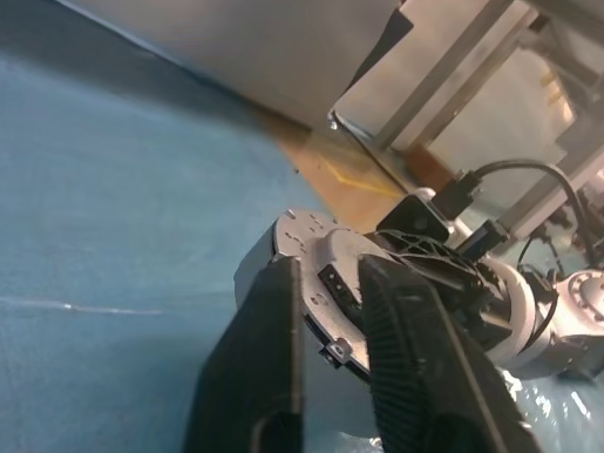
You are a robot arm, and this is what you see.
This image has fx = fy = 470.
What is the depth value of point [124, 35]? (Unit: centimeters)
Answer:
around 57.7 cm
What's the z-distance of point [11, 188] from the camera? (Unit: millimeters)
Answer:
around 261 mm
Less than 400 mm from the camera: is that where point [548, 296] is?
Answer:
yes
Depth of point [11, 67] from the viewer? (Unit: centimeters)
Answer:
around 36.2 cm
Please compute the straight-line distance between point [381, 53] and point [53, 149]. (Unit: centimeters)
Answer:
around 72.4 cm
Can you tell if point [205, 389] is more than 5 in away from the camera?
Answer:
no
